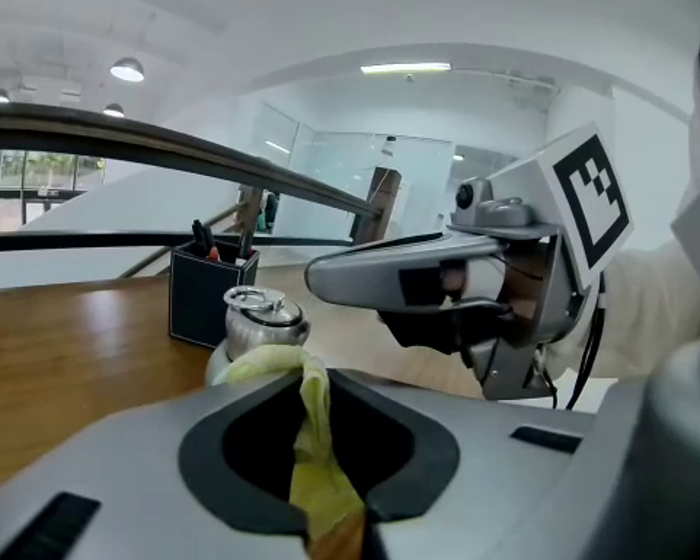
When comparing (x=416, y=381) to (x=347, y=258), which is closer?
(x=347, y=258)

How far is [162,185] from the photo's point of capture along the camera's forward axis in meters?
1.347

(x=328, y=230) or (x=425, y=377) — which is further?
(x=328, y=230)

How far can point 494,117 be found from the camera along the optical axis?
2.372 meters

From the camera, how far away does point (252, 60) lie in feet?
5.484

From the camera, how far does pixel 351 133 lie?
10.941 ft

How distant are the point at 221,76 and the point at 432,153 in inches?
127.27

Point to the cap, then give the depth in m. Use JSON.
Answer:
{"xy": [259, 314], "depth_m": 0.116}

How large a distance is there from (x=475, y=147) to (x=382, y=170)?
2.334m

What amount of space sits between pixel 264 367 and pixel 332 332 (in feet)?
0.950

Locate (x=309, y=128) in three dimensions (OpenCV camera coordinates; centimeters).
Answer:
(-70.4, -283.4, 351.3)

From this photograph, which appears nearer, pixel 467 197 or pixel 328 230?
pixel 467 197

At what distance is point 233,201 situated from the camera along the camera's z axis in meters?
2.001

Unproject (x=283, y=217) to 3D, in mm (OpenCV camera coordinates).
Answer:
(-1281, -1208, 3991)

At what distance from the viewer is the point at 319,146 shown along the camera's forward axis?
3667 millimetres

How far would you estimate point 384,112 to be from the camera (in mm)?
3009

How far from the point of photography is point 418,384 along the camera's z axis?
0.311 metres

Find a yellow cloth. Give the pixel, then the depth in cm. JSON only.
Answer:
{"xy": [309, 437], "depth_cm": 9.5}

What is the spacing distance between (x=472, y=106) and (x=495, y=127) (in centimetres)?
45.1
